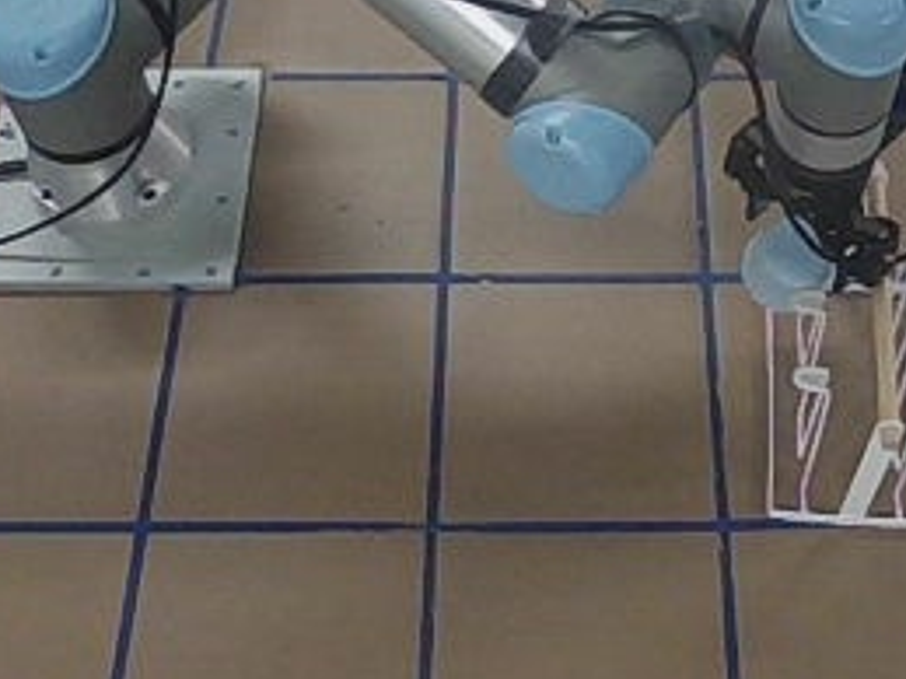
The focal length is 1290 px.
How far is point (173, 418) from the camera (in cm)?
111.3
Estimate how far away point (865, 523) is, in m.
1.06
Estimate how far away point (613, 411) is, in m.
1.11
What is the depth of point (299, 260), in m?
1.19
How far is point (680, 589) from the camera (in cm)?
103.4
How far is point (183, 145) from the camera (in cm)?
120.2
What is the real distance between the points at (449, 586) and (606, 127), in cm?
46.1
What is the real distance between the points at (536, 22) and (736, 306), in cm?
49.1
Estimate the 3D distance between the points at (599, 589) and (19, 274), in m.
0.60
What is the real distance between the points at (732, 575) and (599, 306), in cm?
27.5
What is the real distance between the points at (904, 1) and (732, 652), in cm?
51.9
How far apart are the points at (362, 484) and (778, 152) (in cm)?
45.5
